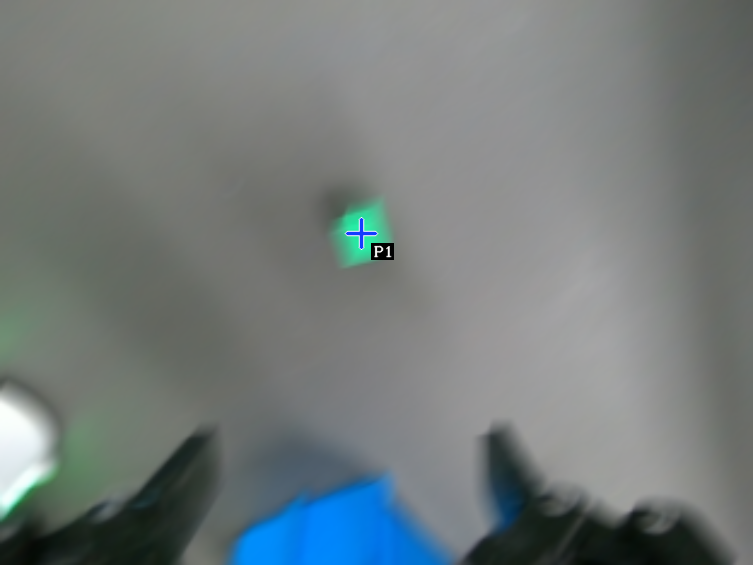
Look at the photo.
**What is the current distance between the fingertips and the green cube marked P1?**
259 mm, roughly.

